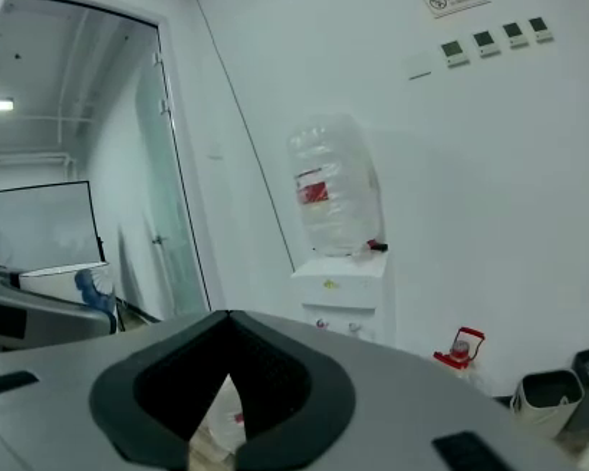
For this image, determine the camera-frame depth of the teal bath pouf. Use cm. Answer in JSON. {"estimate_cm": null}
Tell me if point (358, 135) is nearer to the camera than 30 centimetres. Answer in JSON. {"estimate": false}
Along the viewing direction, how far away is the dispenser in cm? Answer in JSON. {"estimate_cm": 67.3}
